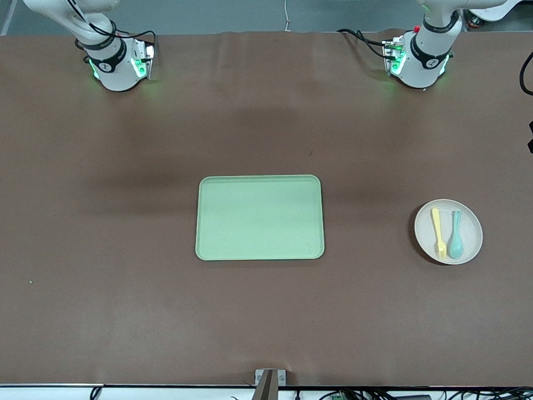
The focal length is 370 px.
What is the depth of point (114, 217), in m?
1.14
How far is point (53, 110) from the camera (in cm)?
127.8
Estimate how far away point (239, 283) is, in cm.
105.8
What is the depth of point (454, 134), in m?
1.22
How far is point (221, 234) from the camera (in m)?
1.11
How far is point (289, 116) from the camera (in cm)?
124.6
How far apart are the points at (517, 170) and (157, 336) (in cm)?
121.1
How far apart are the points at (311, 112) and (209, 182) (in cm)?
42.7
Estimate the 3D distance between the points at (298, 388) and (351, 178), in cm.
63.1
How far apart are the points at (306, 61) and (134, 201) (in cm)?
77.4
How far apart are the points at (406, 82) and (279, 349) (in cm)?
97.5
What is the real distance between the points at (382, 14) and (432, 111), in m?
1.59
